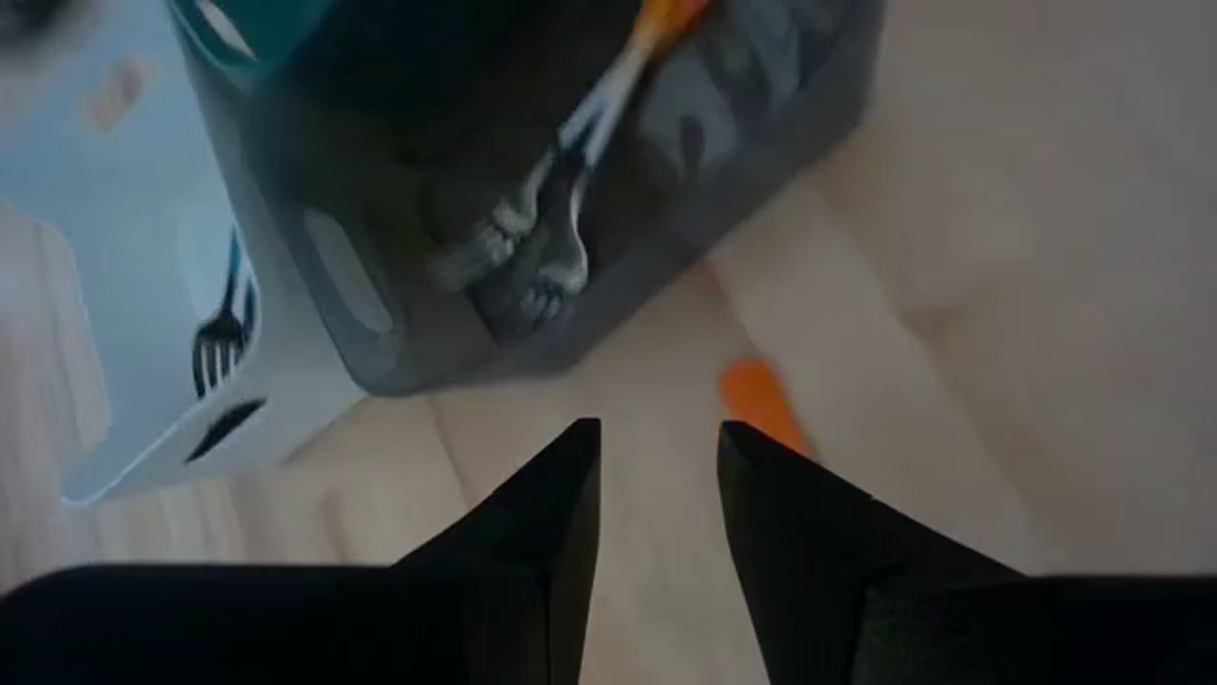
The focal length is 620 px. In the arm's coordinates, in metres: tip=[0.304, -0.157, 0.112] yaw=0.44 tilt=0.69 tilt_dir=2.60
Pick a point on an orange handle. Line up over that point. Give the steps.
Orange handle: pixel (765, 406)
Where the gripper would land: (781, 466)
Error right in the picture: about -0.004 m
Error up in the picture: about 0.020 m
Picture right, in the arm's axes = (cos(yaw), sin(yaw)) = (cos(0.44), sin(0.44)) = (0.905, 0.426)
Picture up, in the arm's axes = (-sin(yaw), cos(yaw)) = (-0.426, 0.905)
Move = error right * picture right + error up * picture up = -0.004 * (0.905, 0.426) + 0.020 * (-0.426, 0.905) = (-0.012, 0.016) m
New position = tip + move = (0.304, -0.157) + (-0.012, 0.016) = (0.292, -0.141) m
Distance to move = sqrt((-0.012)^2 + 0.016^2) = 0.02000 m
Lined up to begin with (within 0.02 m)? 0.02000 >= 0.02, so no
